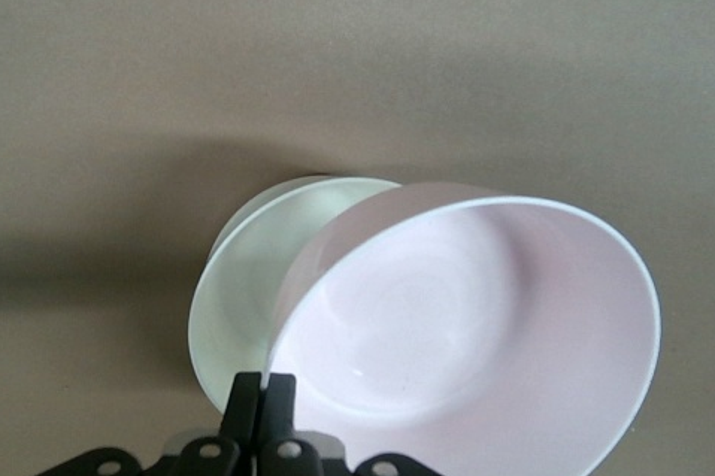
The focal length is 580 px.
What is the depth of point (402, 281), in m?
0.196
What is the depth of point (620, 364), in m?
0.180
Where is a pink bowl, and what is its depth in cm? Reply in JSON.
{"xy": [475, 348], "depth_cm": 20.9}
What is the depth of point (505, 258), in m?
0.196
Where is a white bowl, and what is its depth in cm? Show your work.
Pixel: (251, 296)
Edges: (192, 368), (332, 178)
Apparent size = √((332 - 192)² + (368 - 178)²) = 236 px
Actual size ≈ 9.9 cm
Depth = focal length × actual size / apparent size = 580 × 9.9 / 236 = 24.3 cm
